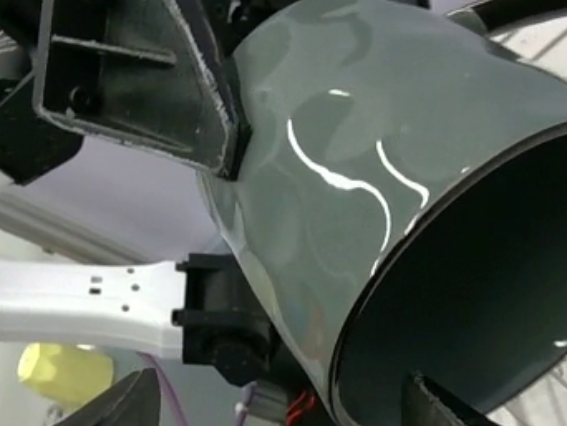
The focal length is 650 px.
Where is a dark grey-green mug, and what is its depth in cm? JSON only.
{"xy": [455, 159], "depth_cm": 11.3}
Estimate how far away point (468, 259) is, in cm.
18.0
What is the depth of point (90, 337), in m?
0.483
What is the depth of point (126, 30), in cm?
18.2
